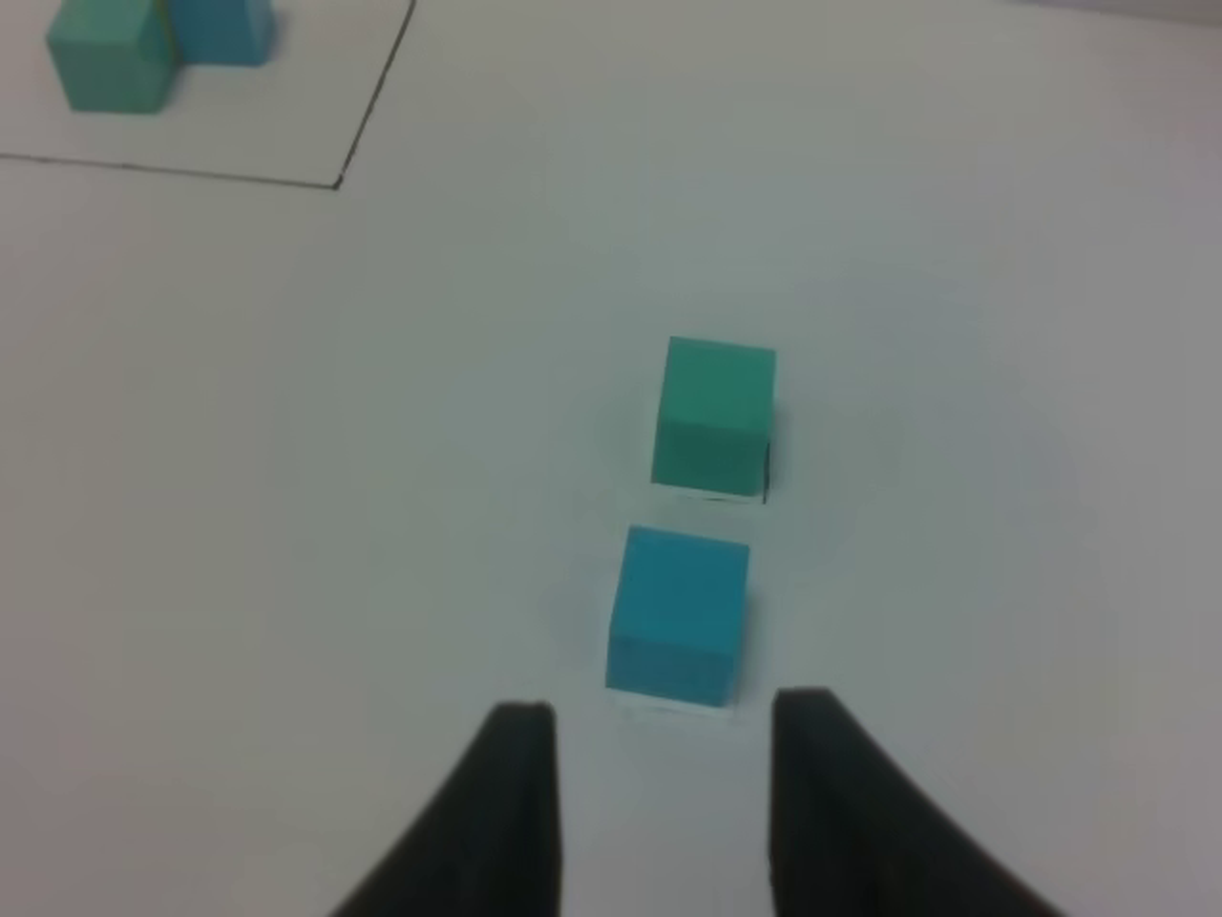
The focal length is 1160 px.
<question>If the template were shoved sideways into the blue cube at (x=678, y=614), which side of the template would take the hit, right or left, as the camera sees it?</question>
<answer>Right</answer>
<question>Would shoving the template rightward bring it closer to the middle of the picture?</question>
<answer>Yes</answer>
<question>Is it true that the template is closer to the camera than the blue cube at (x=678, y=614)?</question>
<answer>No</answer>
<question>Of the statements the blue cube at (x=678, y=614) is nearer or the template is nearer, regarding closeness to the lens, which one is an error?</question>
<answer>The template is nearer</answer>
